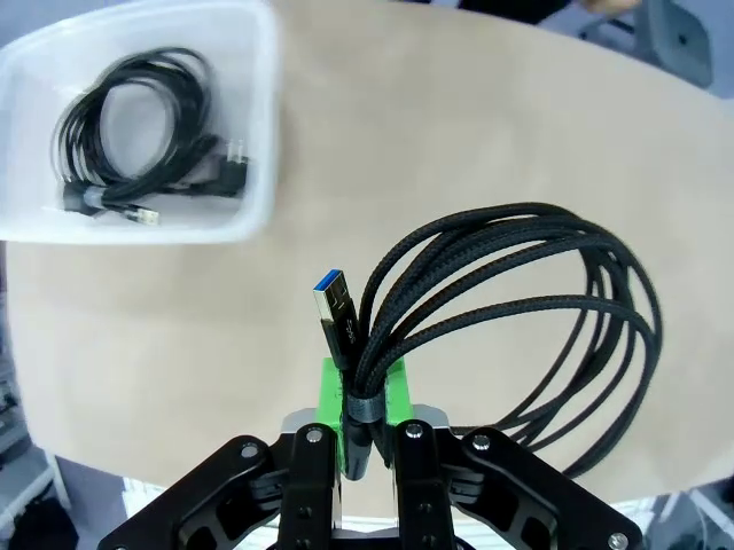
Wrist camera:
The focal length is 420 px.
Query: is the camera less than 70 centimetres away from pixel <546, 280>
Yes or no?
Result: yes
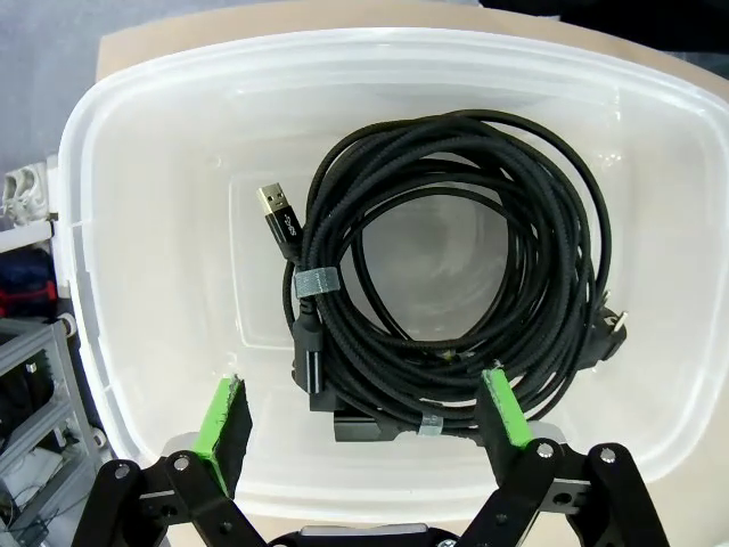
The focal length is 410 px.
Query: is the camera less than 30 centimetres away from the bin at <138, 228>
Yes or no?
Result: yes
